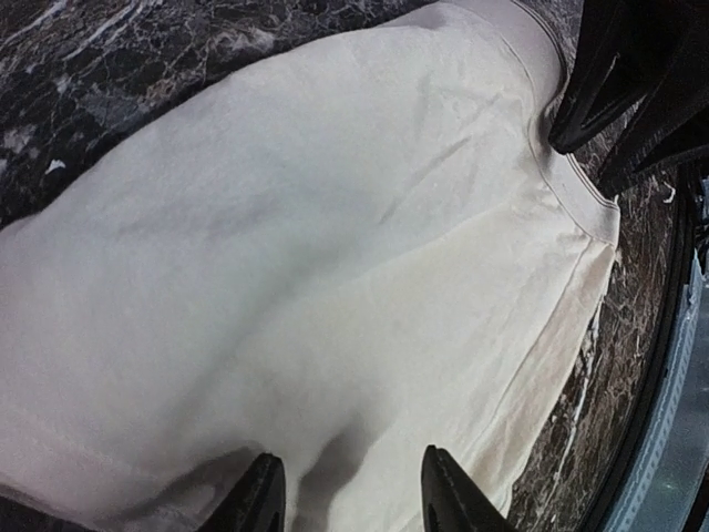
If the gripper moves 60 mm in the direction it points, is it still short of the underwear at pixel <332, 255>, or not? no
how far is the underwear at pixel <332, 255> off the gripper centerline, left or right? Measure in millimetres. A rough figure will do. Probably 6 mm left.
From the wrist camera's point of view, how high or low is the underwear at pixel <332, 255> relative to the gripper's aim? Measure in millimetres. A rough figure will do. Roughly 50 mm up.
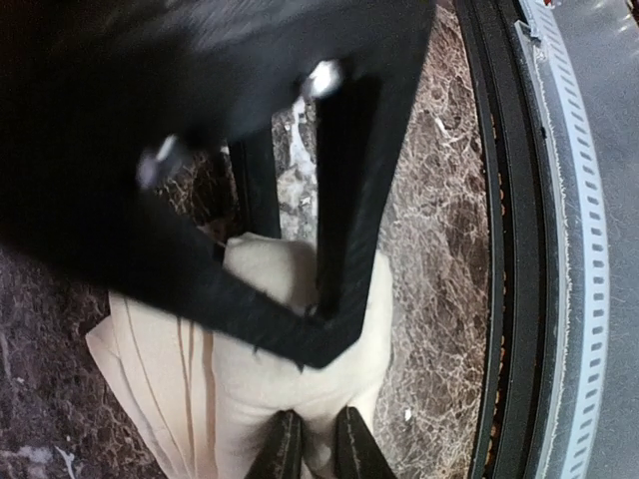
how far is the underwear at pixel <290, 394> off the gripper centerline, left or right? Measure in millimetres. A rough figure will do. Probably 8 mm left.
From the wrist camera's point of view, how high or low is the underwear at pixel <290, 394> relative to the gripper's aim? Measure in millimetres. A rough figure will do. Roughly 16 mm up.
